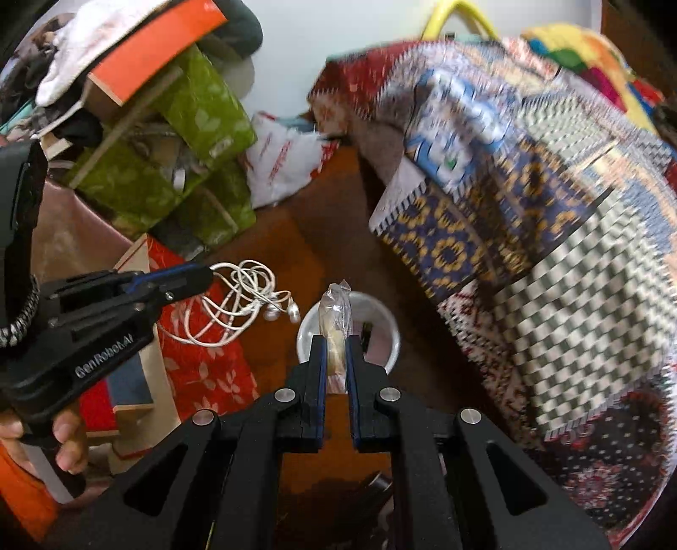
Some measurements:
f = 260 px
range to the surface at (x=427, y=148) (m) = 0.25
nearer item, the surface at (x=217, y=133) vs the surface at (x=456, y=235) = surface at (x=456, y=235)
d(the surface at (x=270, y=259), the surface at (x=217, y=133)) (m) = 0.42
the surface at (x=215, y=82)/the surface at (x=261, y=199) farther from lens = surface at (x=261, y=199)
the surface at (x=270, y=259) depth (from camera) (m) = 0.79
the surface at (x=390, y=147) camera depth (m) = 0.34
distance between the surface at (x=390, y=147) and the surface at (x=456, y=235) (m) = 0.16
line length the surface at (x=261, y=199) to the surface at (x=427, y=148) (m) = 0.70
